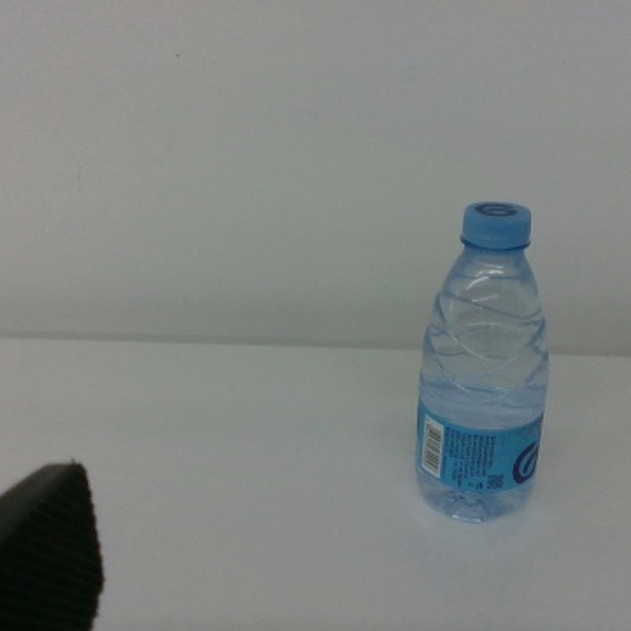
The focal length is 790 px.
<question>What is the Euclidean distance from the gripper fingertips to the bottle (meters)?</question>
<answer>0.258 meters</answer>
